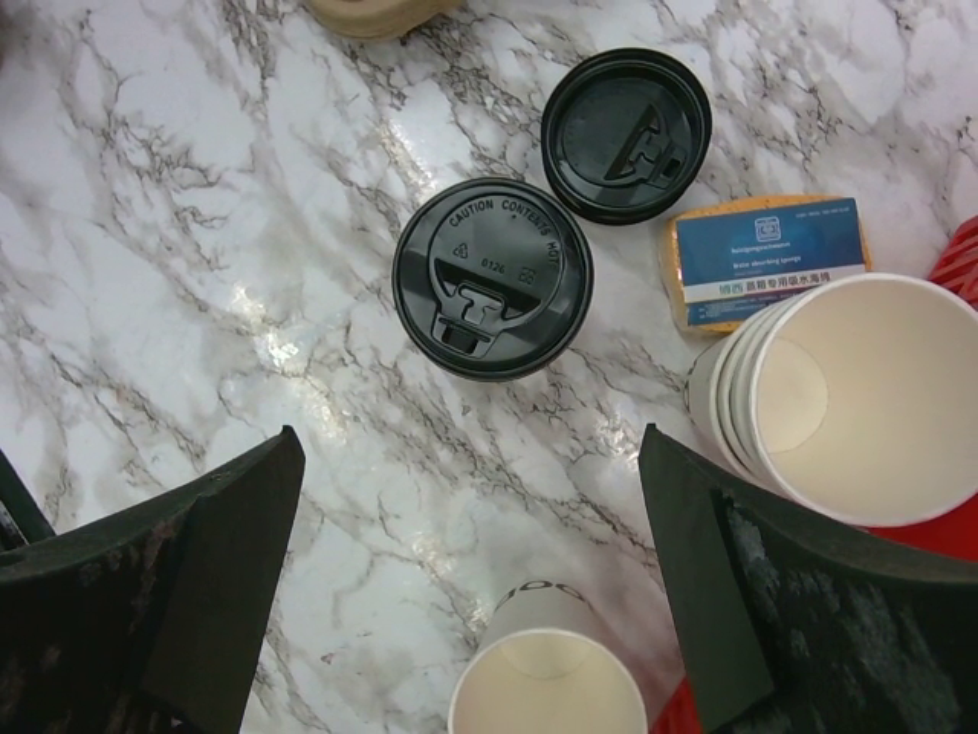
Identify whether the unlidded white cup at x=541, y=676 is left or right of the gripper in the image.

right

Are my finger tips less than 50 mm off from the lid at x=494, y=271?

no

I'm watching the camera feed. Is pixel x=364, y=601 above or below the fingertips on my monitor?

below

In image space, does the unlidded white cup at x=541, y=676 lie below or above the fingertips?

below

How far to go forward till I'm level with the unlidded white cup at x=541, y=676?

about 0.5 in

